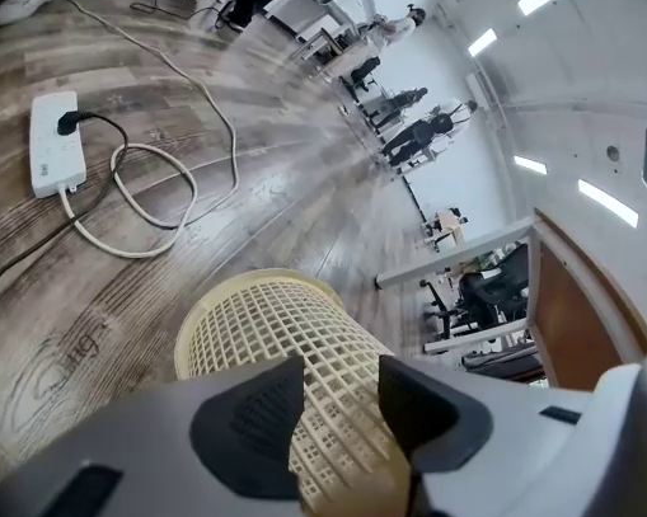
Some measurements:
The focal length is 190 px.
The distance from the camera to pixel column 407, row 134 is 224.5 centimetres.
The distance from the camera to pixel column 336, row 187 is 89.8 centimetres.
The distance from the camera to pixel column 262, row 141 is 57.1 centimetres.
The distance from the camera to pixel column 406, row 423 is 7.6 centimetres.
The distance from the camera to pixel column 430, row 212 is 500.2 centimetres.
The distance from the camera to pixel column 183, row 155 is 34.0 centimetres.
